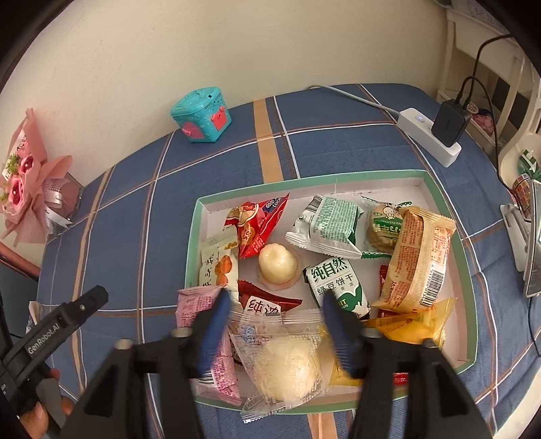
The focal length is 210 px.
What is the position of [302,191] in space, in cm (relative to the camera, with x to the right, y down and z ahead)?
(3.3, -5.5, 23.8)

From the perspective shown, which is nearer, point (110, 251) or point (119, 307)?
point (119, 307)

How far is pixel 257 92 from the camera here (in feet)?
1.18

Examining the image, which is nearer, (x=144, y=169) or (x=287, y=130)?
(x=287, y=130)

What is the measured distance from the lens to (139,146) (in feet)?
1.32

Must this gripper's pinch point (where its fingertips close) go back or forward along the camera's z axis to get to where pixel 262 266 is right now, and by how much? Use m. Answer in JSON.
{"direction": "forward", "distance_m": 0.057}

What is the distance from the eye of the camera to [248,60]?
29.3cm

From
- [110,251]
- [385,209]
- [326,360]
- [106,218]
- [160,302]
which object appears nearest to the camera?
[326,360]

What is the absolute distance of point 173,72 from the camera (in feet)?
0.91

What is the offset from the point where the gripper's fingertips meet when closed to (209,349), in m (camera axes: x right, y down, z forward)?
(-0.027, 0.009, -0.056)

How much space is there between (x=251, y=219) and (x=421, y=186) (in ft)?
0.72

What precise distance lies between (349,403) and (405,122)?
0.39m

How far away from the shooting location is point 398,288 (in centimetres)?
15.0

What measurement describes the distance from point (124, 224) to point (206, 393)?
30.3cm

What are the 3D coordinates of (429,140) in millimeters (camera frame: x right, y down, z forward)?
(241, -152, 228)

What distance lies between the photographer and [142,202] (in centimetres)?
30.9

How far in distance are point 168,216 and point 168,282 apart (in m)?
0.10

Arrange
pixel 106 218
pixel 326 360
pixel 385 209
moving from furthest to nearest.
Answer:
1. pixel 106 218
2. pixel 385 209
3. pixel 326 360

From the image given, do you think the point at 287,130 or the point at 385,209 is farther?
the point at 287,130

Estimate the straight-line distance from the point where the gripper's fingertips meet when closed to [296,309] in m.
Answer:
0.08

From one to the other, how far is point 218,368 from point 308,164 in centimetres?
25.6

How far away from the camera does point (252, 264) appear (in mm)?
224

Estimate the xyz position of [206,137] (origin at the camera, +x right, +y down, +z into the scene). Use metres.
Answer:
(-0.121, -0.178, 0.324)

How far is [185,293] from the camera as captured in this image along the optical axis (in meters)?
0.18

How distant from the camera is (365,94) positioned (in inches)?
12.87

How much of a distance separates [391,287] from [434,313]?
4.7 cm

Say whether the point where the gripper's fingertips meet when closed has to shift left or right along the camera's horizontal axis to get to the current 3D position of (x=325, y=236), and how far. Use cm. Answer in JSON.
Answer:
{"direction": "right", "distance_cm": 4.4}
